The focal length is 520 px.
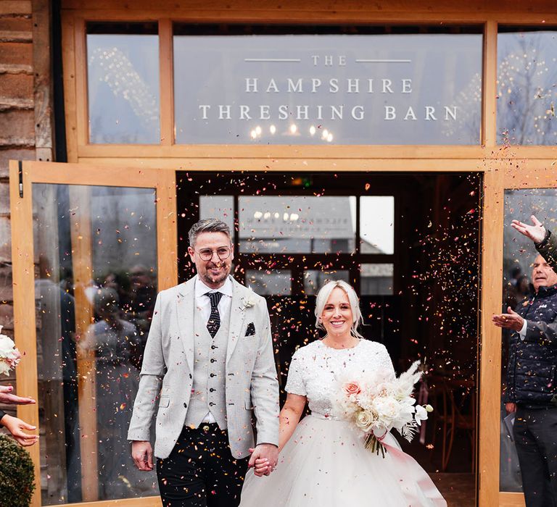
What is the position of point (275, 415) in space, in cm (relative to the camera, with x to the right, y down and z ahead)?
(-2, 78, 248)

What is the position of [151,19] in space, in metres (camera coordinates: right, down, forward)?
(-0.89, -1.66, 3.65)

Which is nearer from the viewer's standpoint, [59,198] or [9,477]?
[9,477]

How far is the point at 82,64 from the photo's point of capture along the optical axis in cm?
363

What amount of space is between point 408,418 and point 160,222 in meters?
2.05

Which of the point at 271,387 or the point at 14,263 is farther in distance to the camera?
the point at 14,263

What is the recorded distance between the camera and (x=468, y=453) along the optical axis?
533cm

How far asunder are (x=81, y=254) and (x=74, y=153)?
0.74m

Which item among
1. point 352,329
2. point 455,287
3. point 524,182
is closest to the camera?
point 352,329

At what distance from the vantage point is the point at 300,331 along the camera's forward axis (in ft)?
24.9

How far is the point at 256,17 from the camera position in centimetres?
368

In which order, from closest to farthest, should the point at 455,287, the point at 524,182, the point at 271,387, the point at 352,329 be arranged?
1. the point at 271,387
2. the point at 352,329
3. the point at 524,182
4. the point at 455,287

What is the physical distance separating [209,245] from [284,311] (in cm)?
531

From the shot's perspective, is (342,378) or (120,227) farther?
(120,227)

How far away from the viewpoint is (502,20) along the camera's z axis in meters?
3.72

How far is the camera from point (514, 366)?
3.25 m

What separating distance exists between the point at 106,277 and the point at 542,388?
9.37 feet

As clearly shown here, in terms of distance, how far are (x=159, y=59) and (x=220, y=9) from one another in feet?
1.82

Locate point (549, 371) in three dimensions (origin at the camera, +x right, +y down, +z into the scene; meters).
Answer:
(1.63, 0.71, 3.12)

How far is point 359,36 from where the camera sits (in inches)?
148

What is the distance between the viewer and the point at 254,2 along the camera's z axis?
12.0 feet

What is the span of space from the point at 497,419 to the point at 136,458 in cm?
252

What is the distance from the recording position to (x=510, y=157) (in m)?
3.67
